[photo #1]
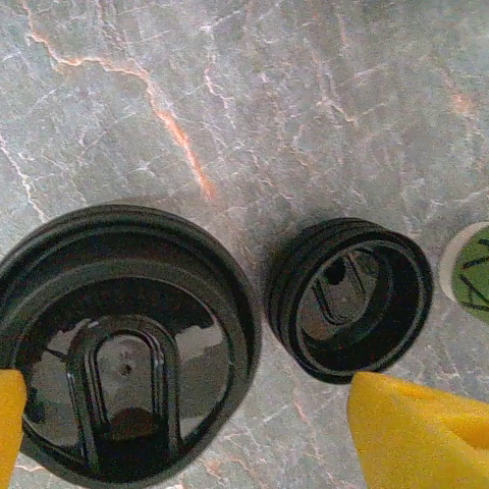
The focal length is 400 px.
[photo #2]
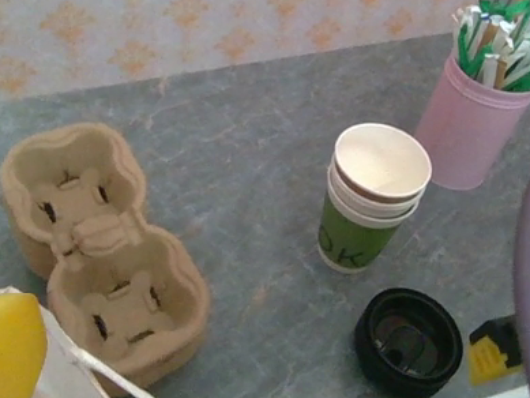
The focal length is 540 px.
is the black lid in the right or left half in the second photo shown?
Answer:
Right
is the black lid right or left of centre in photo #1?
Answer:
Right
